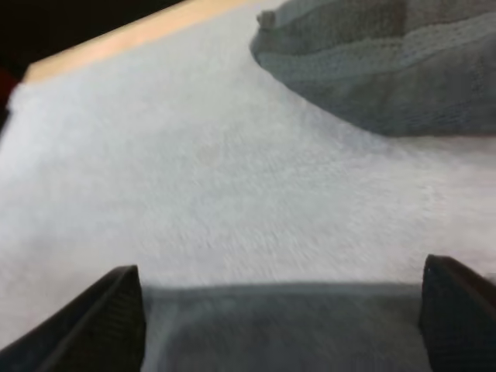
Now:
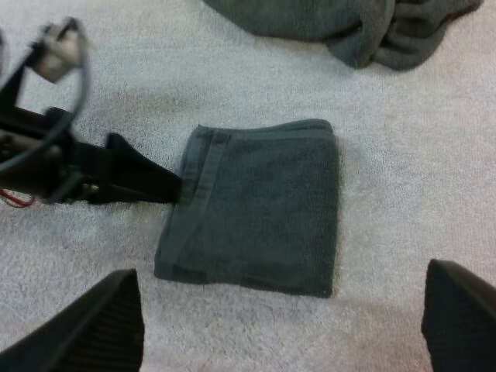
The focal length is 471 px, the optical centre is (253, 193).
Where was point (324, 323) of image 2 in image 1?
out of view
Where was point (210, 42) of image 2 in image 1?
[320, 157]
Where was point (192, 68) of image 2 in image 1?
[298, 201]
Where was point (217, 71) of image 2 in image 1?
[334, 203]
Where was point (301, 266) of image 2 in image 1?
out of view
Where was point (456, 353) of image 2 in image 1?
on the gripper
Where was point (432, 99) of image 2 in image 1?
out of view
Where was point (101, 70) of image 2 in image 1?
[183, 214]
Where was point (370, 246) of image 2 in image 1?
out of view
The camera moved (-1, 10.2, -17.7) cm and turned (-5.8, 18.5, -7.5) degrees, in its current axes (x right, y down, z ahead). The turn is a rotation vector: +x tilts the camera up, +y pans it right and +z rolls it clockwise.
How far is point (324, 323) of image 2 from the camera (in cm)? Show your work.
In image 1: out of view, so can't triangulate
Estimated depth ≈ 37.3 cm
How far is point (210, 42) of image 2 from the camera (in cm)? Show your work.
In image 1: (320, 157)
Lens distortion: small
Corrected for the turn = (320, 157) rotated by (5.8, -18.5, 7.5) degrees = (174, 107)
Shift in y = 107 − 42 = 65 px
Pixels from centre = 107 − 193 = -86 px
Depth = (focal length × move down − pixels from centre × move ahead) ÷ shift = (471 × 10.2 − (-86) × (-17.7)) ÷ 65 = (4804.2 − 1522.2) ÷ 65 = 3282 ÷ 65 = 50.5 cm
